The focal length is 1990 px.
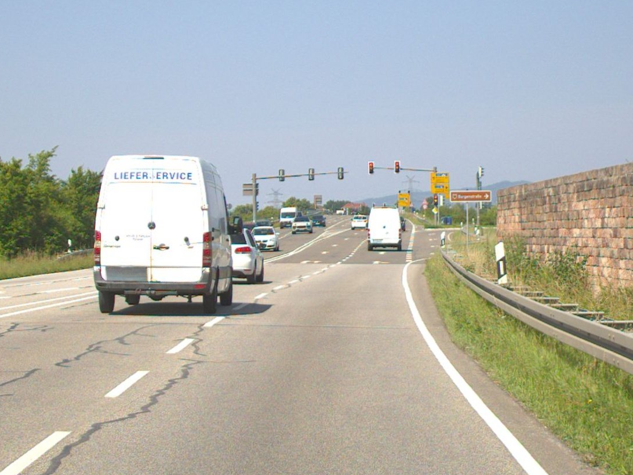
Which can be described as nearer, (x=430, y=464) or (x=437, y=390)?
(x=430, y=464)

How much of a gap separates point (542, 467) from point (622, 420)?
1.04 meters

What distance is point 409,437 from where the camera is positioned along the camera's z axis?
14.4 m

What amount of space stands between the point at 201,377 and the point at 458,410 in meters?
3.67

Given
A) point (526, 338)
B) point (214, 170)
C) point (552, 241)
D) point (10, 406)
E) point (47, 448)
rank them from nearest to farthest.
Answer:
point (47, 448) < point (10, 406) < point (526, 338) < point (214, 170) < point (552, 241)

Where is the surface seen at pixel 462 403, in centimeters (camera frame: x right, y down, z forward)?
(128, 144, 1731)

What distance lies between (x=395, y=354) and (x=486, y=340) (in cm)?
225

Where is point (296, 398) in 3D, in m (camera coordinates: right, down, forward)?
(-0.18, 1.41, 17.51)

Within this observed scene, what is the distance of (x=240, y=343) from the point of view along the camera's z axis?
25329mm

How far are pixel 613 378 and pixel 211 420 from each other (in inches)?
125

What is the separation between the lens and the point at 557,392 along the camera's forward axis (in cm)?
1784

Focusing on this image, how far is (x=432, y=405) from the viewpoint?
17049 mm

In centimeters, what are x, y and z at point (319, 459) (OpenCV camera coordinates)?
(2, 144, 1300)

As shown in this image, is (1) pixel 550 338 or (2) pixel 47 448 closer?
(2) pixel 47 448

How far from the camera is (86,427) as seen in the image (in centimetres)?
1486

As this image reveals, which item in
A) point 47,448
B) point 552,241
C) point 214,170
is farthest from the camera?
point 552,241

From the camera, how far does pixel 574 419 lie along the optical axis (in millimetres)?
15148

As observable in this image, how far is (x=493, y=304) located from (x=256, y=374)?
426 inches

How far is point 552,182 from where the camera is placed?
39.6 metres

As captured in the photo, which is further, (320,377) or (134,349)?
(134,349)

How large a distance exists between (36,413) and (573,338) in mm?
5557

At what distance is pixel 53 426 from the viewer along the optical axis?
1486 cm

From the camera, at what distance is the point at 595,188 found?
111 feet
